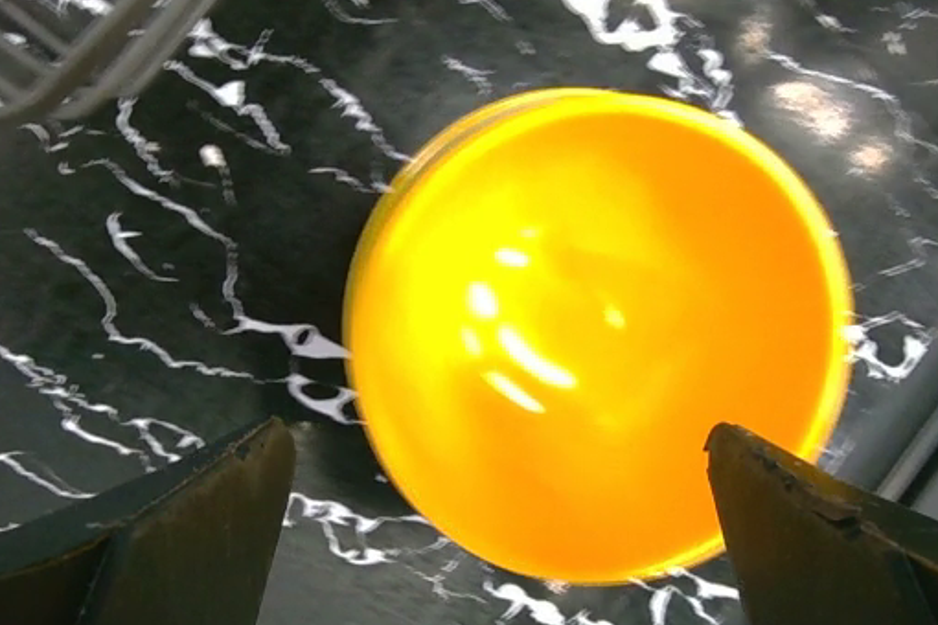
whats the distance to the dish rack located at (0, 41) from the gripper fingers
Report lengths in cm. 20.3
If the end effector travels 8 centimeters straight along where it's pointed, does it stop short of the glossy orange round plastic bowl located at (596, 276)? Nope.
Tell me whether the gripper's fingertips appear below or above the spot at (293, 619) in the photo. Above.
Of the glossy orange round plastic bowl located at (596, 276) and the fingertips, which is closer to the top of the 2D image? The glossy orange round plastic bowl located at (596, 276).
